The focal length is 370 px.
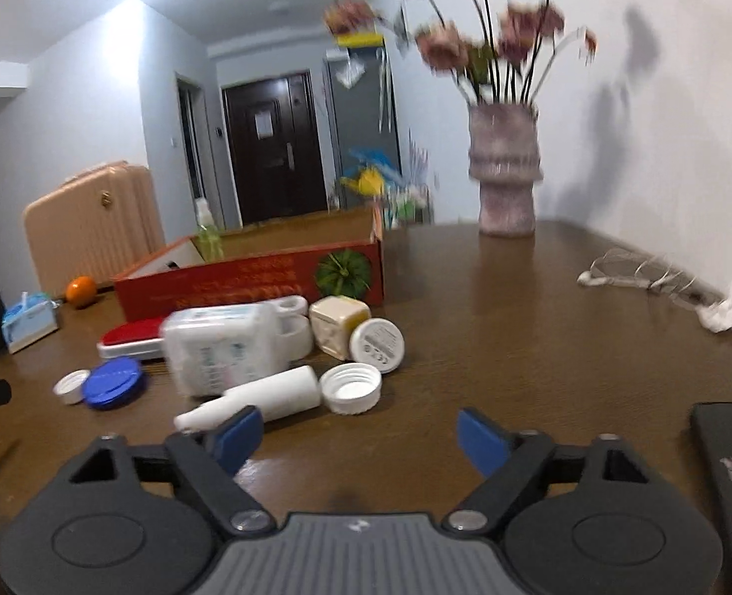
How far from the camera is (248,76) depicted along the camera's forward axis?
13.492 ft

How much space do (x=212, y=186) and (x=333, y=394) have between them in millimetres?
4307

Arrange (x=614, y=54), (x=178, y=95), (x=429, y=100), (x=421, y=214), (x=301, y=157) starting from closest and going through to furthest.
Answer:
(x=614, y=54) → (x=429, y=100) → (x=421, y=214) → (x=178, y=95) → (x=301, y=157)

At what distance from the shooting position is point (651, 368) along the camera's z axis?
228mm

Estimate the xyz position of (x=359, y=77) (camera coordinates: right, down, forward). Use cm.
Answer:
(-5.3, -187.1, 275.0)

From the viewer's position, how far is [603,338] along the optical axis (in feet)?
0.917

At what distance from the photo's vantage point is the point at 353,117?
2885mm

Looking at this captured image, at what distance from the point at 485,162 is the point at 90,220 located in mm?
734

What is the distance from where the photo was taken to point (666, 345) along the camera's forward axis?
25.0cm

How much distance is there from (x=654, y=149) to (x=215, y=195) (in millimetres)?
4311

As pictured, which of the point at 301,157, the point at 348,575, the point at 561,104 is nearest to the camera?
the point at 348,575

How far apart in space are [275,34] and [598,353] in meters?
4.998

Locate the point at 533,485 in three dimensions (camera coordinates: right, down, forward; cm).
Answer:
(4.0, 4.3, 7.2)

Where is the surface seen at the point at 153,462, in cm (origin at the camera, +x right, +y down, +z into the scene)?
(-5.7, 4.3, 8.0)

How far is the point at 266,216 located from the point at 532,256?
15.611 feet

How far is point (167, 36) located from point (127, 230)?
348.0 centimetres

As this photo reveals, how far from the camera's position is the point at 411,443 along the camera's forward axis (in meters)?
0.205

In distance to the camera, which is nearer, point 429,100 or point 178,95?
point 429,100

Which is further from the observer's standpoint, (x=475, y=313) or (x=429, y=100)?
(x=429, y=100)

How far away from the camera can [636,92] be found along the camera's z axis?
415mm

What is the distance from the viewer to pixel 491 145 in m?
0.565

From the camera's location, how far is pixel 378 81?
2.775 meters

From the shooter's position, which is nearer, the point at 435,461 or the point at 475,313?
the point at 435,461
